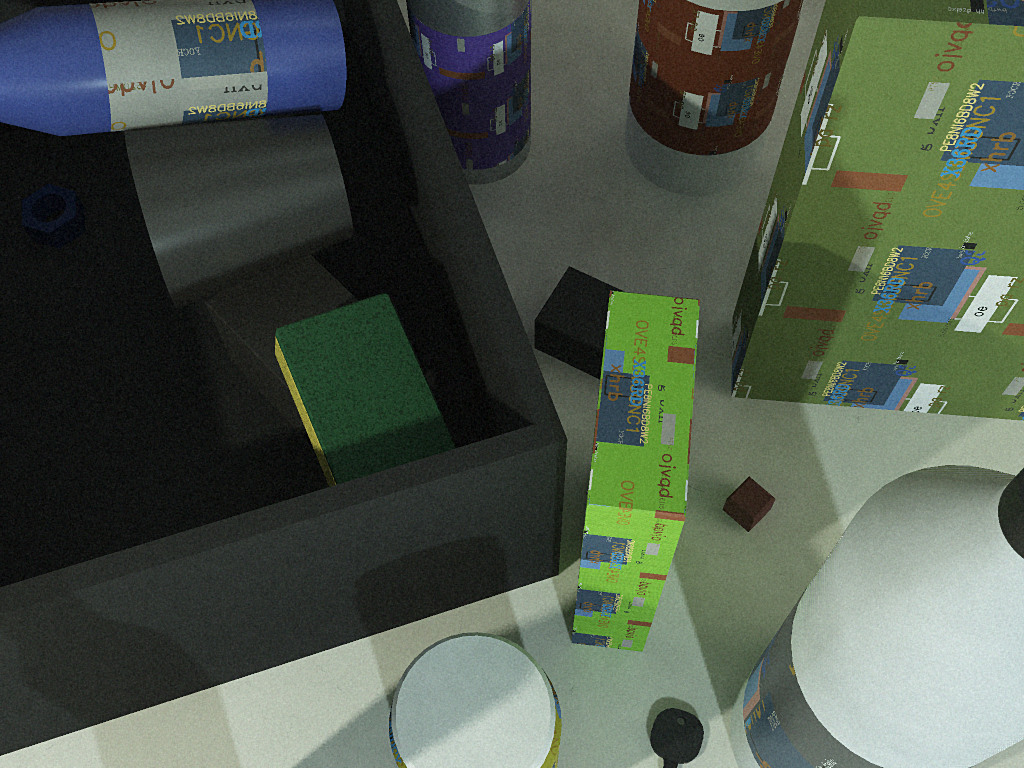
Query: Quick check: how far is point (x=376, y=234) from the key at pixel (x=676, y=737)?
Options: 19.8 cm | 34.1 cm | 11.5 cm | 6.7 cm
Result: 34.1 cm
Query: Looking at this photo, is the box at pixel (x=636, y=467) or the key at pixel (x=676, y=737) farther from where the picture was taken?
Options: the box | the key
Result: the key
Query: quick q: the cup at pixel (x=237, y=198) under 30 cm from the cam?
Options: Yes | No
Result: No
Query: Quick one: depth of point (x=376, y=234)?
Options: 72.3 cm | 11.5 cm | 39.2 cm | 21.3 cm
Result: 72.3 cm
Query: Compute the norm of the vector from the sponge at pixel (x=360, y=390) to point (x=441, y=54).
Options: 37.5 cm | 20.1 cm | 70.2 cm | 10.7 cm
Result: 20.1 cm
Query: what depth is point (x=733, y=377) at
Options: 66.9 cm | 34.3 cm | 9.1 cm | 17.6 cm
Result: 66.9 cm
